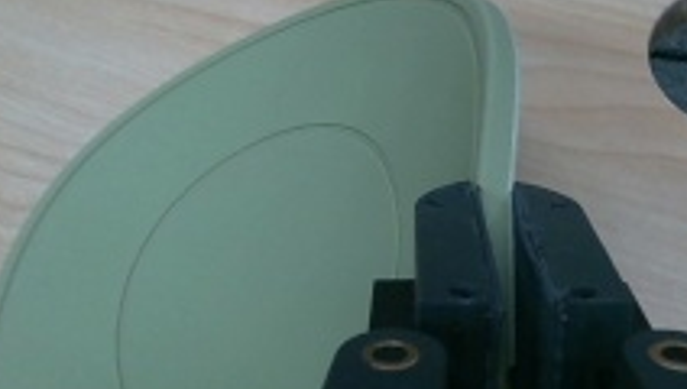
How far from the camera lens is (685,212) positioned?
16.7cm

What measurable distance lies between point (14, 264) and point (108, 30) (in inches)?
3.17

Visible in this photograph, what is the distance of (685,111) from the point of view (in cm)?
18.6

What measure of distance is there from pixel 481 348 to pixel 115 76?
18.0cm

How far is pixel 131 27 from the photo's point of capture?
233 millimetres

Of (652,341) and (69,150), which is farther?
(69,150)

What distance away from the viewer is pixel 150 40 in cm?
22.9

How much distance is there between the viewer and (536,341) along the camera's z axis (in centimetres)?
8.0

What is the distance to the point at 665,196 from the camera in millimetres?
170

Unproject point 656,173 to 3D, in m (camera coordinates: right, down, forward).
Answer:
(0.081, -0.005, 0.173)

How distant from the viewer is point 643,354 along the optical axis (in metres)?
0.067

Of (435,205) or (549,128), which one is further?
(549,128)

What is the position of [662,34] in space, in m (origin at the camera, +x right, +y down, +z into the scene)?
(0.095, -0.048, 0.199)

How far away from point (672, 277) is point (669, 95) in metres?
0.061

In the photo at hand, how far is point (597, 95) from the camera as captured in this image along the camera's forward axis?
18.6cm

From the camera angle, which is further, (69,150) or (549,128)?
(69,150)

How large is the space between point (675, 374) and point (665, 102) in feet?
0.447
